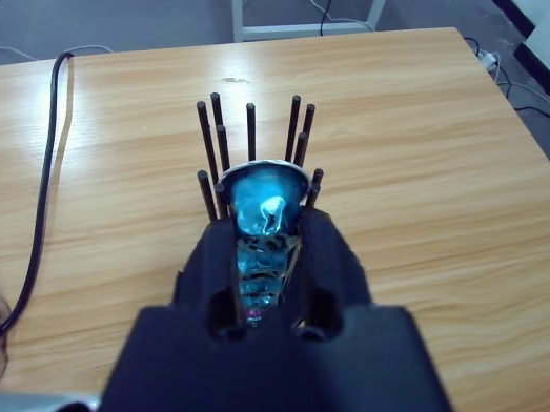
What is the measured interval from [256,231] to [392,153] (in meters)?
0.311

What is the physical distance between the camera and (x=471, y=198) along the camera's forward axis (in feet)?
1.189

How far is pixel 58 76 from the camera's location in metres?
0.406

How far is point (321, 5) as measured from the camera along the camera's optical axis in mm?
1944

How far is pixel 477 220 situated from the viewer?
1.144 ft

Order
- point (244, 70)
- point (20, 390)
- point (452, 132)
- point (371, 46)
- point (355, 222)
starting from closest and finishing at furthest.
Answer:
point (20, 390)
point (355, 222)
point (452, 132)
point (244, 70)
point (371, 46)

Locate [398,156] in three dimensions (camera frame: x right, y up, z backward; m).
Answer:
(0.149, 0.060, -0.385)

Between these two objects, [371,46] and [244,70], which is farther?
[371,46]

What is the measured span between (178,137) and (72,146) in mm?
118

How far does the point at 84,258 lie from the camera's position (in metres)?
0.296

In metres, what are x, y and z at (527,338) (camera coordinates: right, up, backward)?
(0.241, -0.126, -0.286)

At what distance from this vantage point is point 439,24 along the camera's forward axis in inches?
77.03

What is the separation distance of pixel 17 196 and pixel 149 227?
145 mm

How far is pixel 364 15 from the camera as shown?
75.36 inches

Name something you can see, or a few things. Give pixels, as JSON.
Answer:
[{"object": "blue capsule", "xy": [264, 202]}, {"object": "black capsule rack", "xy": [250, 134]}, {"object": "black cable", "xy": [45, 173]}]

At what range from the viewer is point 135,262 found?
11.72 inches

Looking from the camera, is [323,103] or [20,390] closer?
[20,390]

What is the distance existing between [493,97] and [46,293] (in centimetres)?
58.9
